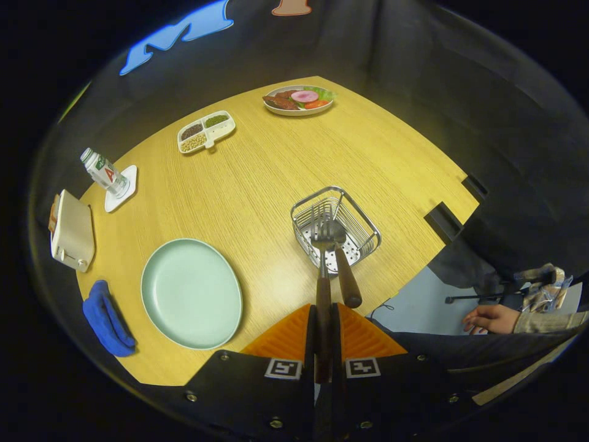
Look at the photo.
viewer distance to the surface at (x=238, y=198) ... 354 millimeters
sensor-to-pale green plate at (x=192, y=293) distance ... 269 millimeters
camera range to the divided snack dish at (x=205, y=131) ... 435 millimeters
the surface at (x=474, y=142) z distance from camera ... 474 millimeters
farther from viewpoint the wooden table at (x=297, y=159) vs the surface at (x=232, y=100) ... the surface at (x=232, y=100)
